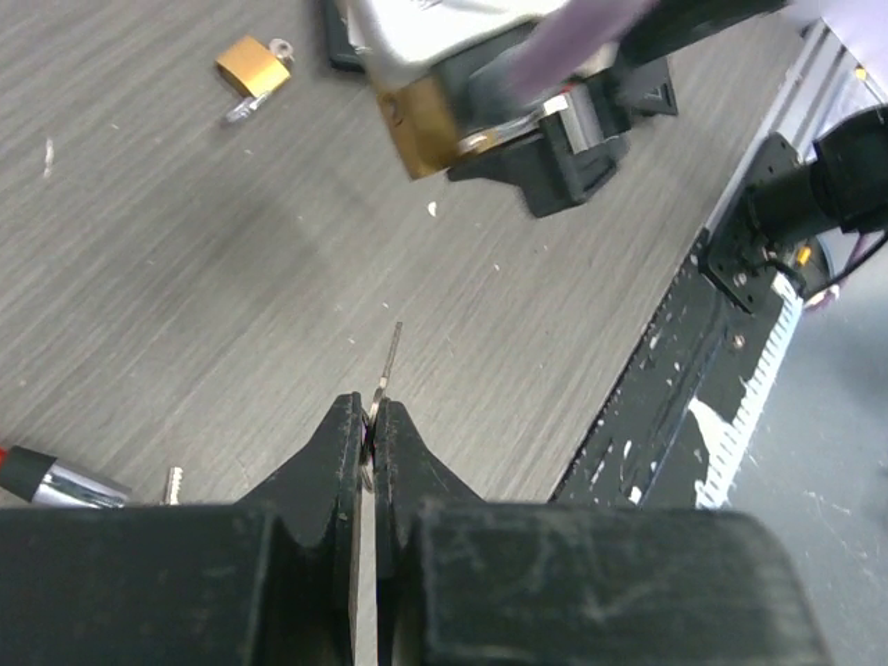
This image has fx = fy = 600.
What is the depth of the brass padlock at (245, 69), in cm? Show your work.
Real span ≈ 3.8 cm
Endpoints: (228, 50), (269, 95)
Span in the image = √((269 - 228)² + (95 - 50)²) = 61 px
Depth = focal length × real span / span in the image = 600 × 3.8 / 61 = 37.4 cm
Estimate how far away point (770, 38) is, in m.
0.636
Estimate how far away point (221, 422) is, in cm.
34.1
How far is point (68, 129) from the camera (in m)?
0.343
